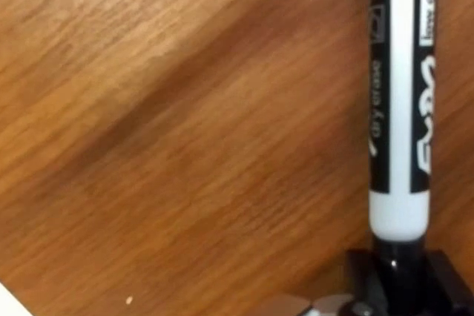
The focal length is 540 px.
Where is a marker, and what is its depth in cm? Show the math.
Pixel: (402, 11)
Endpoints: (369, 127), (433, 129)
Apparent size = √((433 − 369)² + (129 − 127)²) = 64 px
Real size ≈ 1.7 cm
Distance = focal length × real size / apparent size = 540 × 1.7 / 64 = 14.3 cm
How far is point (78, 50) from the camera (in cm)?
16.7
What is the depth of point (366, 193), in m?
0.18
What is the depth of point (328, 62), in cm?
16.8
